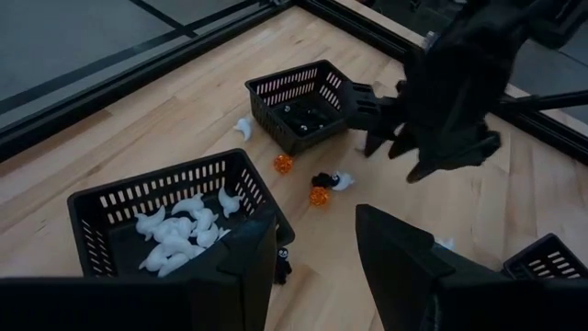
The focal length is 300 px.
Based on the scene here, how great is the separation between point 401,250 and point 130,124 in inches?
14.45

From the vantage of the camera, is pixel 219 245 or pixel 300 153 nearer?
pixel 219 245

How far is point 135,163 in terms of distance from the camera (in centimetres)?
32.5

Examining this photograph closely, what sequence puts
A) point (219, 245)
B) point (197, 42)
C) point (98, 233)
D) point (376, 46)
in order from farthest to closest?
1. point (376, 46)
2. point (197, 42)
3. point (98, 233)
4. point (219, 245)

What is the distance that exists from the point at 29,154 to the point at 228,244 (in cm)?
34.1

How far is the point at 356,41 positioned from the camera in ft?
2.113

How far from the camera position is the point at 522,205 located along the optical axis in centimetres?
46.0

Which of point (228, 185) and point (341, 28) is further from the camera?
point (341, 28)

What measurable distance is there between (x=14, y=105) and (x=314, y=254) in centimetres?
158.0

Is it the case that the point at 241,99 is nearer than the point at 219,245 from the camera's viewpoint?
No

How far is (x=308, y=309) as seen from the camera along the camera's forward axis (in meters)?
0.282

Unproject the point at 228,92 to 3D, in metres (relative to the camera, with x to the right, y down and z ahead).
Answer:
(-0.100, -0.111, 0.436)

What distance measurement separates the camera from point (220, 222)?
0.305m

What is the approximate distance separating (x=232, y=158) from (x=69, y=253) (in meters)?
0.164

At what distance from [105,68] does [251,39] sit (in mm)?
1324

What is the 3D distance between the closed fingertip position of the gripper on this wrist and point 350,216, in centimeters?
26.0

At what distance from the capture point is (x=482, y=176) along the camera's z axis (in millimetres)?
477

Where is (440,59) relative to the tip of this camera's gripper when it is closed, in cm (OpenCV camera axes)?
(8.8, -9.3, 9.1)

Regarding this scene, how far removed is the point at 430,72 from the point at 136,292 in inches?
8.76

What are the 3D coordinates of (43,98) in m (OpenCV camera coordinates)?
(-1.118, -0.305, 1.302)

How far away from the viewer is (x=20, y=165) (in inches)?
11.36

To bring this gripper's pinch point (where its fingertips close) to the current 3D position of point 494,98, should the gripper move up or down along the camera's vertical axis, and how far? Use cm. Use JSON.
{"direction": "up", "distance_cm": 6.5}

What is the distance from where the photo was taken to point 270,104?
43.0 centimetres

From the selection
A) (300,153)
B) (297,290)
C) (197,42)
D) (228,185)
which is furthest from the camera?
(197,42)

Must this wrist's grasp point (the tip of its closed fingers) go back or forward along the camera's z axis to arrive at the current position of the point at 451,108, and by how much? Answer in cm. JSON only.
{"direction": "forward", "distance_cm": 10.0}

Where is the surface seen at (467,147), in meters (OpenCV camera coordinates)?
(0.161, -0.019, 0.278)

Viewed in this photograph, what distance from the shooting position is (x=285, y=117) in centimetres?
42.2
